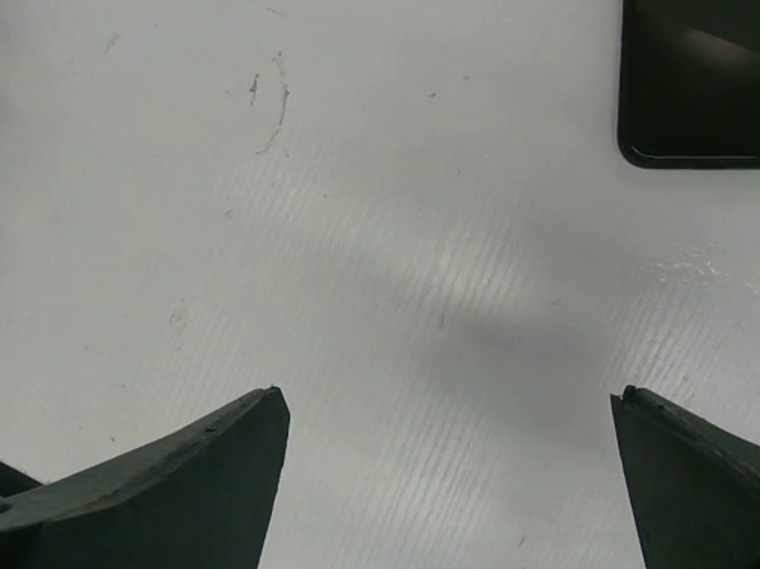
> What side-to-side motion aligns the claw with the coloured case at (721, 64), in cm? Number only. Count right as positive.
+10.8
